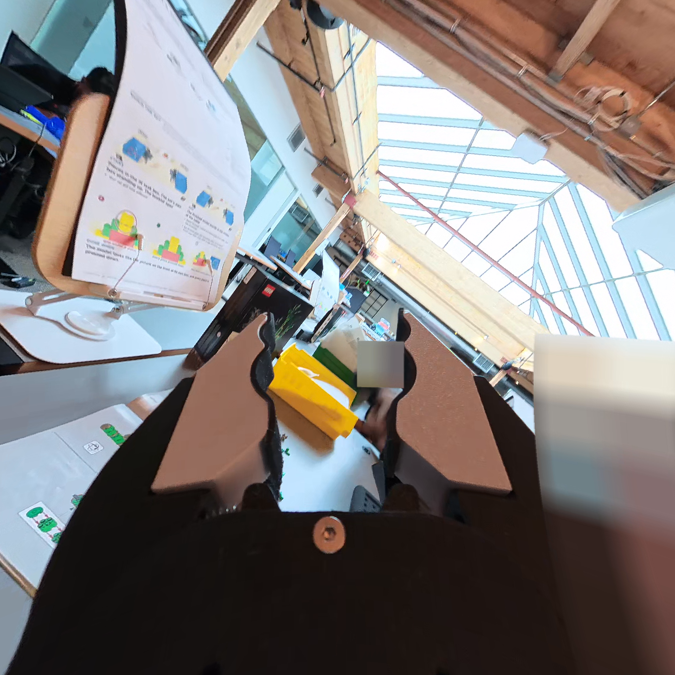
Range to the wooden stand at pixel [69, 190] (inches)? No need to be exact. Don't use digits.
Answer: Twelve inches
The spot at [619, 64] — depth (inches)? No need to be exact. Don't use digits.
Answer: Seventy-seven inches
Is the open booklet at pixel [47, 486] further back in the scene than the yellow bin at pixel [310, 387]? Return a boolean.
Answer: False
